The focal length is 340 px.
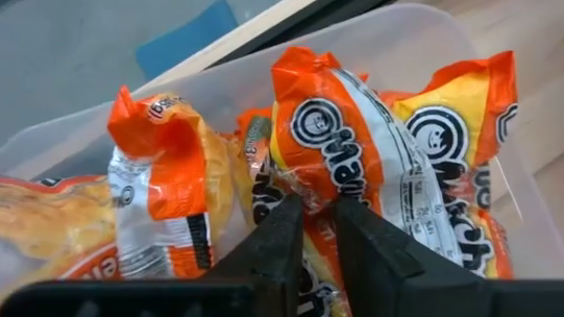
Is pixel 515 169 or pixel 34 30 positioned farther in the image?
pixel 34 30

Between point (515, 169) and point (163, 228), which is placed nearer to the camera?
point (163, 228)

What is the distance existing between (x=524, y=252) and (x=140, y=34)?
122.4cm

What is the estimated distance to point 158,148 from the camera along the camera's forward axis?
9.7 cm

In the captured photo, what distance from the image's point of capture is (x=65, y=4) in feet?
3.82

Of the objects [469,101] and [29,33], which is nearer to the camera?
[469,101]

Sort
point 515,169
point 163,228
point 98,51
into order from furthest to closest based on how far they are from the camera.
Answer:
point 98,51
point 515,169
point 163,228

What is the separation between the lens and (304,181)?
0.10 m

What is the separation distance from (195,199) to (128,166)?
2.3 centimetres

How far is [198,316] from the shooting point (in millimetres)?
37

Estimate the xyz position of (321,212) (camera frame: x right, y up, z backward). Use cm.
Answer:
(1.2, -1.7, -10.6)

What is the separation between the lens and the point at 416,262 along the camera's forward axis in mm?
64

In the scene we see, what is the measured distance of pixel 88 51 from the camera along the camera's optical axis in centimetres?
114.1

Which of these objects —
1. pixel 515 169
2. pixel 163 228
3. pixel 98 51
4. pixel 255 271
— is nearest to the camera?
pixel 255 271

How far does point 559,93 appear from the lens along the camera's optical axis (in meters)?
0.19

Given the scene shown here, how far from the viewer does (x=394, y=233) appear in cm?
7.7

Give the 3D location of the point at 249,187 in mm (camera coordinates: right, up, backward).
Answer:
(-11, -9, -112)

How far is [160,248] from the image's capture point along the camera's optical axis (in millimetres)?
91

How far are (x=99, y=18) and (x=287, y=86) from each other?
130.7 cm

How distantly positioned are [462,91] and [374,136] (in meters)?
0.04

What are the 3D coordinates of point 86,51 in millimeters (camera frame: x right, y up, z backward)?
(-665, 363, -1142)

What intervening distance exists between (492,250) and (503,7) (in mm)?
174

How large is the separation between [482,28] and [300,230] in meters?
0.19
